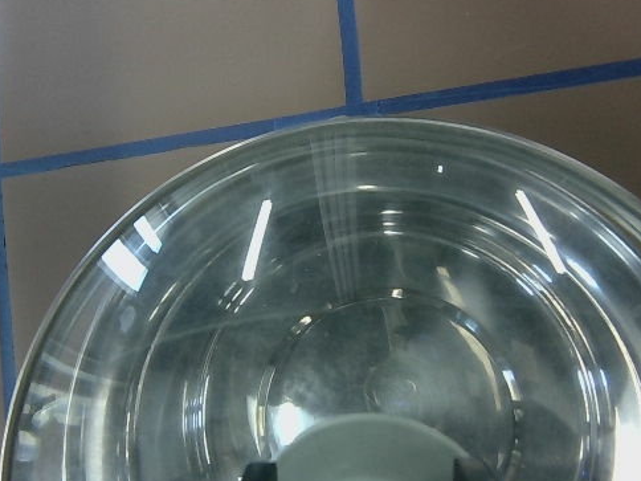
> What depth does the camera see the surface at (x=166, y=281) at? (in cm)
24.3 centimeters.
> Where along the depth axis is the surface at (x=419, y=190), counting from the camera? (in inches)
9.4 inches.
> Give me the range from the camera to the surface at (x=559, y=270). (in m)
0.238 meters.
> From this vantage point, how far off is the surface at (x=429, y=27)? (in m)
0.362 meters.
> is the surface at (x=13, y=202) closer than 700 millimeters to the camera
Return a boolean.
True
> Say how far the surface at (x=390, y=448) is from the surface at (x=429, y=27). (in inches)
10.7 inches.
